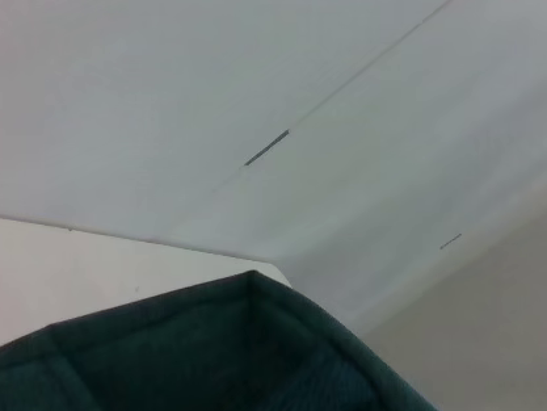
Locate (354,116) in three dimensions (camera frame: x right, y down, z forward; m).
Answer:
(0.066, -0.073, 0.649)

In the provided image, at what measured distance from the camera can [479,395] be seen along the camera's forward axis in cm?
162.5

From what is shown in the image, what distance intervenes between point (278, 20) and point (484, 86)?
34.7 cm

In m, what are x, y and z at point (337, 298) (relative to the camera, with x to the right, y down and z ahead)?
(0.098, 0.142, 1.216)

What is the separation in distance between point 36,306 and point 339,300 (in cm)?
80.2

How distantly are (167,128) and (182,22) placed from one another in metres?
0.098

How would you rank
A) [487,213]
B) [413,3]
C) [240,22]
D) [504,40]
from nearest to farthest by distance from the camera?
[240,22]
[413,3]
[504,40]
[487,213]

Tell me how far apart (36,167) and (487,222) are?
3.321ft

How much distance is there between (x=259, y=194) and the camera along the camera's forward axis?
68.3 centimetres

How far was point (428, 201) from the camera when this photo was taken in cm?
101.5

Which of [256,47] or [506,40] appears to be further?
[506,40]

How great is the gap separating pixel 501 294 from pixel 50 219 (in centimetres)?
126.4

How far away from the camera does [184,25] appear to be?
16.65 inches

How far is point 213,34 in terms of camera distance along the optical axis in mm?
444

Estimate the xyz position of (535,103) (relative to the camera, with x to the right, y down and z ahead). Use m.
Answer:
(0.296, -0.116, 0.899)

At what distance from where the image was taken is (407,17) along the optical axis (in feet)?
1.811

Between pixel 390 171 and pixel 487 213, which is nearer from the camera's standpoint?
pixel 390 171

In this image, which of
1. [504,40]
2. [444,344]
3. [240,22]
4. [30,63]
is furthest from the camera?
[444,344]

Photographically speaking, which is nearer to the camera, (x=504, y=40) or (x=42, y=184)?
(x=42, y=184)

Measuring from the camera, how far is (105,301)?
0.540 metres

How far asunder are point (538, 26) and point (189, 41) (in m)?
0.390

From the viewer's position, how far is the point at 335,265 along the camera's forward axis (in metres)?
1.032

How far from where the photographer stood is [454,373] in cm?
164.3
